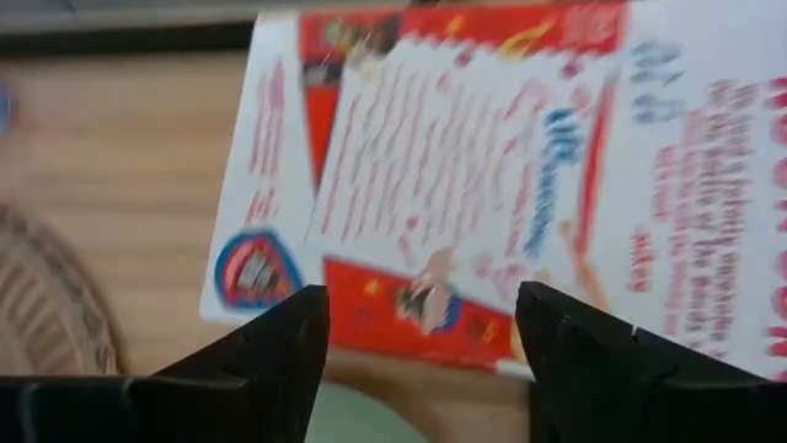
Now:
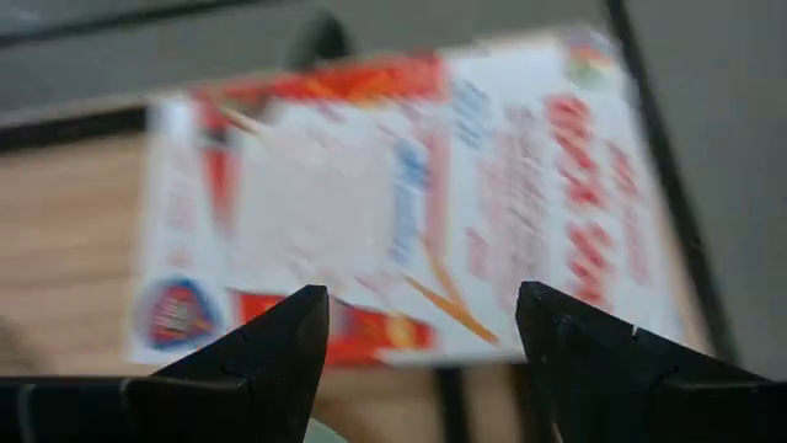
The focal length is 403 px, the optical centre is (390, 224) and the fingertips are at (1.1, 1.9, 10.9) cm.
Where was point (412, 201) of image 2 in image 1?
[559, 179]
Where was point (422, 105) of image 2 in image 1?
[590, 65]
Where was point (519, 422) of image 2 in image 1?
out of view
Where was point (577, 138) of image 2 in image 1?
out of view
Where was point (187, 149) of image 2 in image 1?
[279, 76]
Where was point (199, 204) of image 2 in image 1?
[291, 145]
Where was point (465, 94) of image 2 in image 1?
[652, 58]
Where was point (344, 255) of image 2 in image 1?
[461, 232]
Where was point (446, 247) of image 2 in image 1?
[596, 242]
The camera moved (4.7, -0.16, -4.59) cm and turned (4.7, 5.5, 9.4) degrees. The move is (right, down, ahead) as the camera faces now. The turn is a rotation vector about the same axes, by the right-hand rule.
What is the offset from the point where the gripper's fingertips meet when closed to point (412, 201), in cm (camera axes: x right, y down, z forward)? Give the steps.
Same point in image 1: (559, 179)
Lens distortion: small
Corrected for the turn = (559, 179) rotated by (-4.7, -5.5, -9.4) degrees = (508, 190)
Parallax in x = 508 - 412 = 96 px
Pixels from centre = 508 - 390 = 118 px
Depth = (focal length * move right - pixels from centre * move ahead) / parallax = (403 * 4.7 - 118 * (-4.59)) / 96 = (1894.1 - (-541.62)) / 96 = 2435.72 / 96 = 25.4 cm
Right of the camera = (x - centre x) * depth / focal length = (412 - 390) * 25.4 / 403 = 1.4 cm
Down from the camera = (y - centre y) * depth / focal length = (201 - 224) * 25.4 / 403 = -1.4 cm
From the fingertips = (right, down, depth) - fingertips = (1.4, -1.4, 25.4) - (1.1, 1.9, 10.9) = (0.3, -3.3, 14.5) cm
Between the fingers? no
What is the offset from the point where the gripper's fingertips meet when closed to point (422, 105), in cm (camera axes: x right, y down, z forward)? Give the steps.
Same point in image 1: (590, 65)
Lens distortion: small
Corrected for the turn = (590, 65) rotated by (-4.7, -5.5, -9.4) degrees = (515, 82)
Parallax in x = 515 - 422 = 93 px
Pixels from centre = 515 - 390 = 125 px
Depth = (focal length * move right - pixels from centre * move ahead) / parallax = (403 * 4.7 - 125 * (-4.59)) / 93 = (1894.1 - (-573.75)) / 93 = 2467.85 / 93 = 26.5 cm
Right of the camera = (x - centre x) * depth / focal length = (422 - 390) * 26.5 / 403 = 2.1 cm
Down from the camera = (y - centre y) * depth / focal length = (105 - 224) * 26.5 / 403 = -7.8 cm
From the fingertips = (right, down, depth) - fingertips = (2.1, -7.8, 26.5) - (1.1, 1.9, 10.9) = (1.0, -9.7, 15.6) cm
Between the fingers? no
